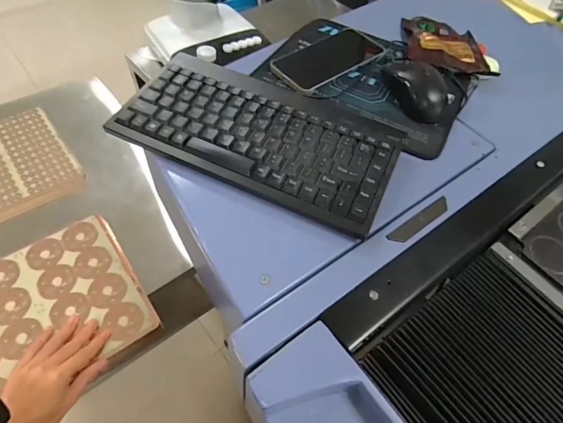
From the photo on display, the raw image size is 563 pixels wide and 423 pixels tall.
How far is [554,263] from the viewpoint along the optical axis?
1.150ft

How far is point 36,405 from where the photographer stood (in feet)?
1.422

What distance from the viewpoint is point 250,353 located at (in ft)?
0.916

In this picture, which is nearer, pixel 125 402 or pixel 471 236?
pixel 471 236

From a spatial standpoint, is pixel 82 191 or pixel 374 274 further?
pixel 82 191

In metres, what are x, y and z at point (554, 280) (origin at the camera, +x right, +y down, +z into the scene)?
(0.254, 0.064, 0.338)

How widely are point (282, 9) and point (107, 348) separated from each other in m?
1.017

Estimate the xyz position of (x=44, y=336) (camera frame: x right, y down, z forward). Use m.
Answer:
(-0.333, 0.175, 0.509)

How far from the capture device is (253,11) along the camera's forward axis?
1090 millimetres

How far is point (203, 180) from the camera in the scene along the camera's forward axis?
35.4 cm

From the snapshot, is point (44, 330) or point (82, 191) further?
point (82, 191)

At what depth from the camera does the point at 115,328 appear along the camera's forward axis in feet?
1.759

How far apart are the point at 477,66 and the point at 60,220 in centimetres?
75.1

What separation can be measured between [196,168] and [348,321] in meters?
0.205

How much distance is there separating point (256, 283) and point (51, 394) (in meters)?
0.334

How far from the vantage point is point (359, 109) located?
45.3 cm

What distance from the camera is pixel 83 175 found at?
2.353 ft

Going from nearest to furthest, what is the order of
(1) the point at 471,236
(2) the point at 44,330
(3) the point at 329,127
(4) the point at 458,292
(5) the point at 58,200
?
(4) the point at 458,292 → (1) the point at 471,236 → (3) the point at 329,127 → (2) the point at 44,330 → (5) the point at 58,200

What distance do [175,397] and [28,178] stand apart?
0.774m

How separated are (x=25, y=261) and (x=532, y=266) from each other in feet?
2.278

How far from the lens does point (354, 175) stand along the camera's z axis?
14.22 inches

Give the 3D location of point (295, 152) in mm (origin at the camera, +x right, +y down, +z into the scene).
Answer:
(15, -61, 374)

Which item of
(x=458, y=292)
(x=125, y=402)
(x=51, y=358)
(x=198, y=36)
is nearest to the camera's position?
(x=458, y=292)
